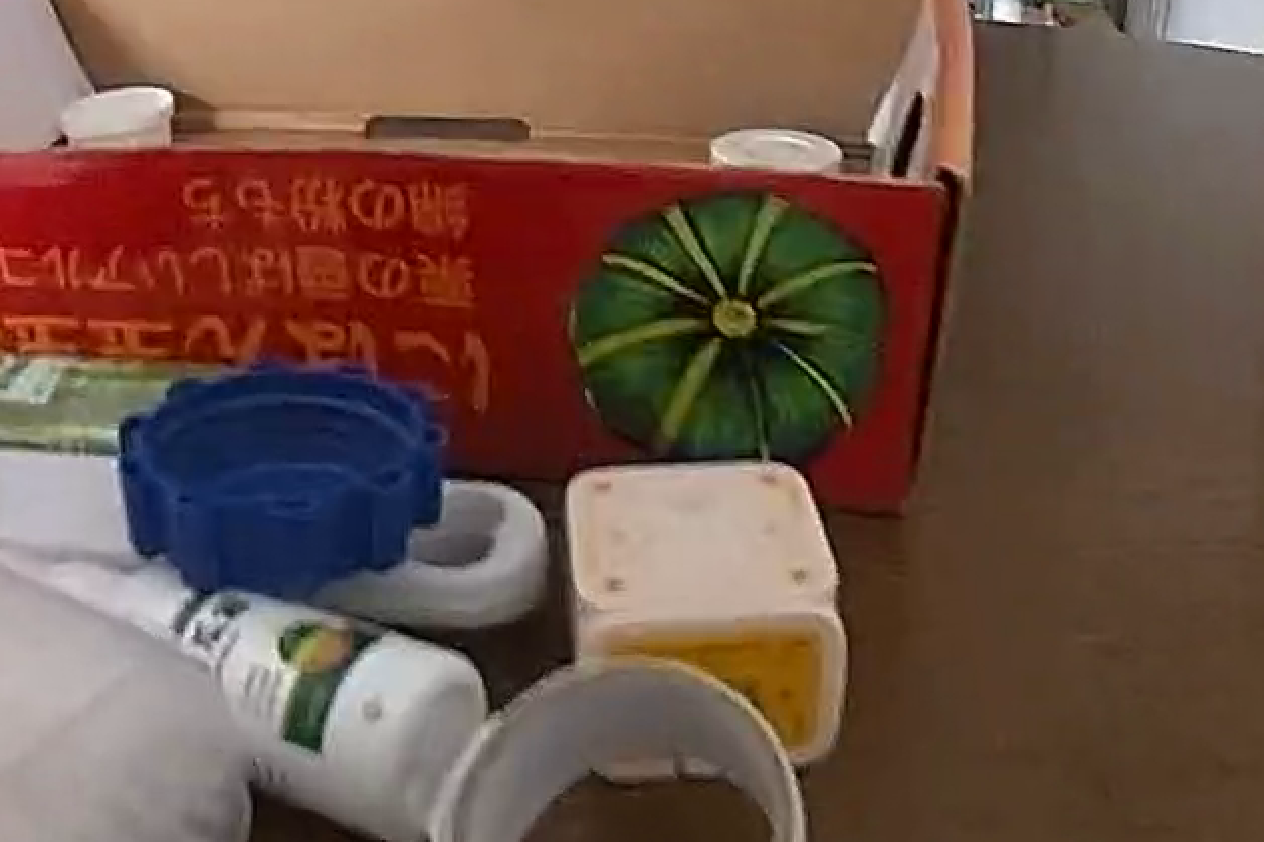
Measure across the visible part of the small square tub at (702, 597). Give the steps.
True size ~ 3.9 cm
Opposite edges: (572, 619), (839, 611)
Size in pixels = sqrt((839 - 572)**2 + (619 - 611)**2) = 267 px
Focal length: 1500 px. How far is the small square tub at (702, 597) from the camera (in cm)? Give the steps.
Depth = focal length * true size / size in pixels = 1500 * 3.9 / 267 = 21.9 cm
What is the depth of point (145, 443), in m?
0.22
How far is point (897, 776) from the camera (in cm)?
23.7
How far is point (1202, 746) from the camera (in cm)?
24.7
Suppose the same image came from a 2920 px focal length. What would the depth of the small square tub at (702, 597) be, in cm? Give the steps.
Depth = focal length * true size / size in pixels = 2920 * 3.9 / 267 = 42.7 cm
